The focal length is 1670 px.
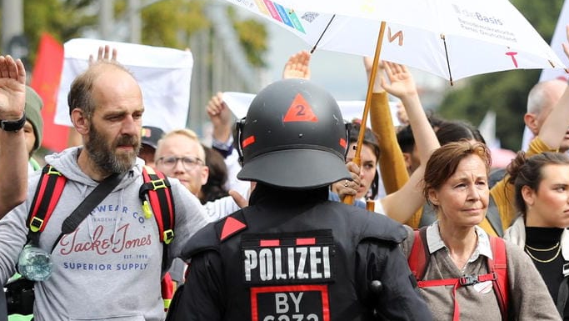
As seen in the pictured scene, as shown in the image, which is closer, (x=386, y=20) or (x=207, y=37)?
(x=386, y=20)

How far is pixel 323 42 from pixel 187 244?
7.52ft

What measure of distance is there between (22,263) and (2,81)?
2.22 ft

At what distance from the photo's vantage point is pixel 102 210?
19.1 feet

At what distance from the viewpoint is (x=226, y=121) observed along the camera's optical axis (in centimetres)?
994

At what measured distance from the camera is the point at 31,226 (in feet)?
19.0

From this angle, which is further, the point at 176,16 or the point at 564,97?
the point at 176,16

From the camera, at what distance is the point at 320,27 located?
23.9 feet

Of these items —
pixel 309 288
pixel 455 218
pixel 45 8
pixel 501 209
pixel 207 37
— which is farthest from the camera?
pixel 207 37

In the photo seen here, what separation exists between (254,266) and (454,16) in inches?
52.4

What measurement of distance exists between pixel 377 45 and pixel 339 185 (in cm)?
57

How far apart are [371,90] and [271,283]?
194cm

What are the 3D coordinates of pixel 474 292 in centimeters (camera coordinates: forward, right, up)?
(603, 68, -47)

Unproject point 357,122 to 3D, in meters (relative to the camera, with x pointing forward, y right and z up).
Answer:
(8.79, 0.38, 0.20)

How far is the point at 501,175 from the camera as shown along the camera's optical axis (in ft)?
27.3

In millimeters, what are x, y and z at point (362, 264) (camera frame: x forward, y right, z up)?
(5031, 236, -314)

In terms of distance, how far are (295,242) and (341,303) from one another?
232 millimetres

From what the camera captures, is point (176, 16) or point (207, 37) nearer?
point (176, 16)

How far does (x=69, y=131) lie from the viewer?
37.1 feet

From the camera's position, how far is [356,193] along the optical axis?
6809 mm

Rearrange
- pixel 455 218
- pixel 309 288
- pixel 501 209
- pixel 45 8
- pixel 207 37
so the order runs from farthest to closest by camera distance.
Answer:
pixel 207 37, pixel 45 8, pixel 501 209, pixel 455 218, pixel 309 288

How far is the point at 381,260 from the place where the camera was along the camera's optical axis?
16.6 feet

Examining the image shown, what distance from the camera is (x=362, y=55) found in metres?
7.28
